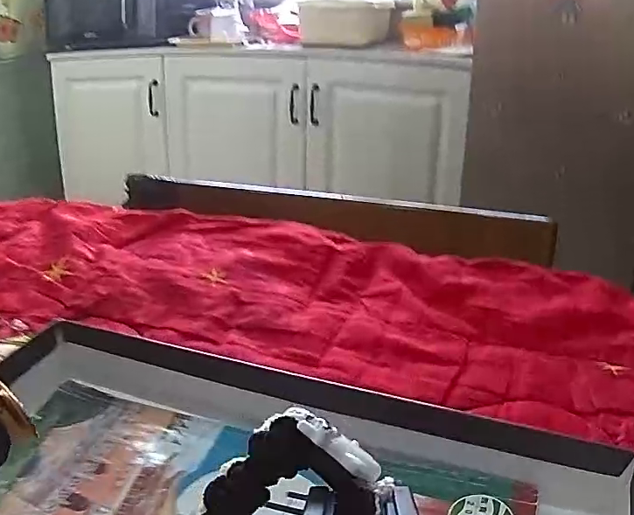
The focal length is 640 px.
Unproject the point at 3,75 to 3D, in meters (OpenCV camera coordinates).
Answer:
(-1.073, -0.649, 1.996)

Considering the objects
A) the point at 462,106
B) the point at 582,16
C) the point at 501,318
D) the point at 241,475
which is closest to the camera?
the point at 241,475

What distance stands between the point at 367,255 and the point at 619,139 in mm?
893

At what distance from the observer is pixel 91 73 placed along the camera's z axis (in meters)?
1.944

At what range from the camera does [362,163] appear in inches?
69.75

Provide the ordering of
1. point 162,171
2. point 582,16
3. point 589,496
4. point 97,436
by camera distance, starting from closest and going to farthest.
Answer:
point 589,496 → point 97,436 → point 582,16 → point 162,171

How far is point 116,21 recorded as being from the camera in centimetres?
186.7

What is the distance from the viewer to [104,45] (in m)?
1.919

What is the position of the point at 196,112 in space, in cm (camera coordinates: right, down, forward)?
(-35.6, -43.3, 187.8)

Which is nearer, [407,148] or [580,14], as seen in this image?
[580,14]

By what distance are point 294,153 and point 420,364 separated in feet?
4.895

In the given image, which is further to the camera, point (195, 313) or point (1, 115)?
point (1, 115)

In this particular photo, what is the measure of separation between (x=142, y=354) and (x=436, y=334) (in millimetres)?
188

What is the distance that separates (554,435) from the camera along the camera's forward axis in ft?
0.881

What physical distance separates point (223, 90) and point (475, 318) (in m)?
1.531

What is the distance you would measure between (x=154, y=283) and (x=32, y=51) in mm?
1964

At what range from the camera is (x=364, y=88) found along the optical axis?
66.59 inches

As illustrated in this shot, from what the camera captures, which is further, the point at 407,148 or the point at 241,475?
the point at 407,148

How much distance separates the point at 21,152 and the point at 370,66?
1.280 meters

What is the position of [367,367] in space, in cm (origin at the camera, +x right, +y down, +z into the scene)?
(3.0, 6.5, 38.0)

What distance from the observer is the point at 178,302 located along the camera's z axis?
45.4cm

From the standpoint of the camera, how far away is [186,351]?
0.333 metres

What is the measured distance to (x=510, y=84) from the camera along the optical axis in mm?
1218
